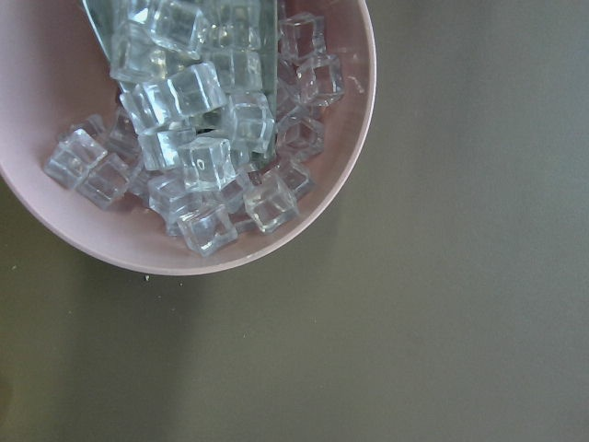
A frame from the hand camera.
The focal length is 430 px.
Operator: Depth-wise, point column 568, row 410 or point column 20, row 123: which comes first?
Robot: Point column 20, row 123.
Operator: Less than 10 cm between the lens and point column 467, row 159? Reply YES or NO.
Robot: NO.
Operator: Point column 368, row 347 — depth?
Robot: 32.3 cm.
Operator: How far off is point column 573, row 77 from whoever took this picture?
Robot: 30.1 cm.
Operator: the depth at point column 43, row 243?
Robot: 31.5 cm.
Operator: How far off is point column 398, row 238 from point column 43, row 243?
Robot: 26.3 cm.
